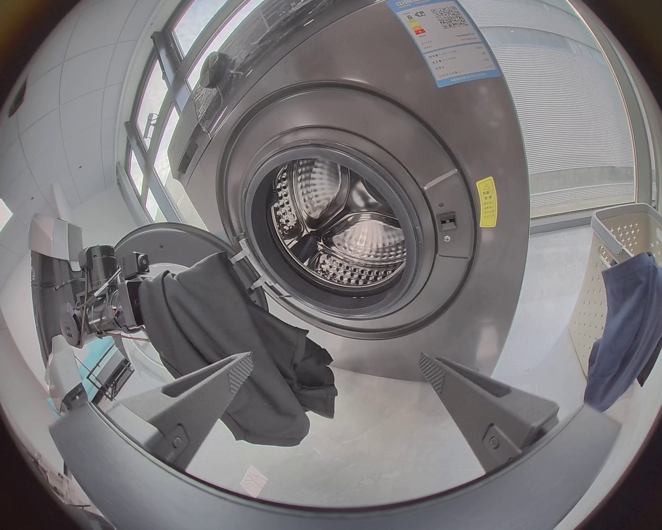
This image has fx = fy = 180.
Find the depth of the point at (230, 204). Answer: around 31.9 cm
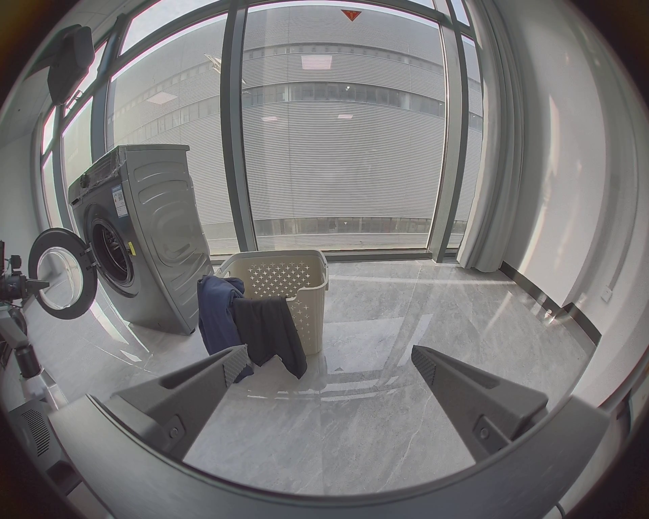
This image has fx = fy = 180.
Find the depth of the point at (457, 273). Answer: around 114.9 cm
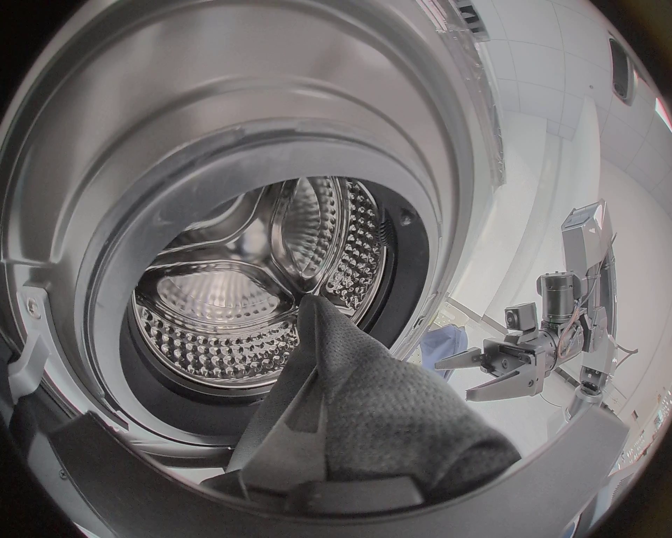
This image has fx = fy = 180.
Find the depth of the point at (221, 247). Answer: around 31.5 cm
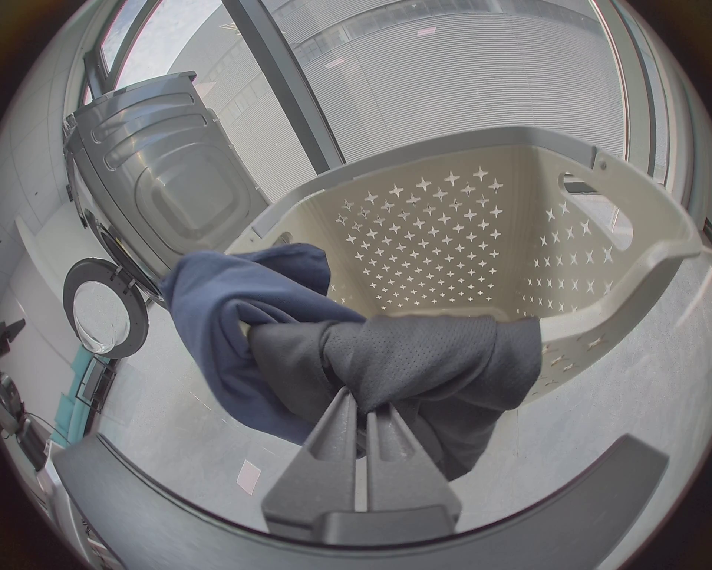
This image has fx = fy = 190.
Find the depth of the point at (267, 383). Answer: around 11.6 cm
